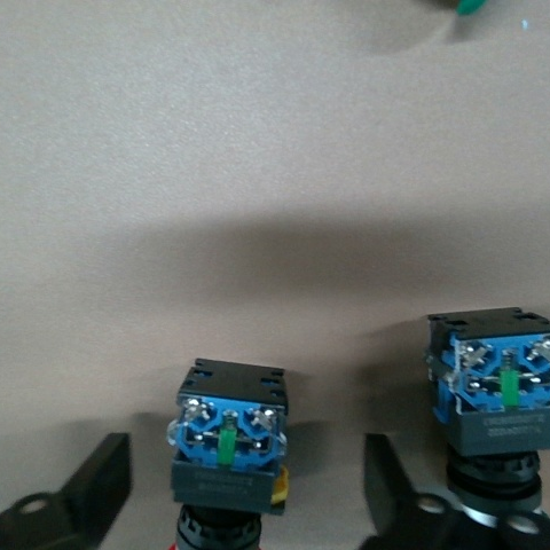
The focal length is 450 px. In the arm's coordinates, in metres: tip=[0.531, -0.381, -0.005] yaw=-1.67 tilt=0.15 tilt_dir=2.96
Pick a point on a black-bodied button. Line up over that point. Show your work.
Black-bodied button: at (228, 440)
Spot straight below the gripper: (247, 447)
Gap right in the picture ≈ -0.003 m
Gap up in the picture ≈ 0.019 m
Picture right, in the arm's axes = (cos(yaw), sin(yaw)) = (cos(-1.67), sin(-1.67)) = (-0.099, -0.995)
Picture up, in the arm's axes = (-sin(yaw), cos(yaw)) = (0.995, -0.099)
Move = gap right × picture right + gap up × picture up = -0.003 × (-0.099, -0.995) + 0.019 × (0.995, -0.099) = (0.019, 0.001) m
Goal = tip + move = (0.531, -0.381) + (0.019, 0.001) = (0.550, -0.380) m
Distance to move = √(0.019² + 0.001²) = 0.019 m
Lined up already (within 0.02 m)? 0.019 < 0.02, so yes
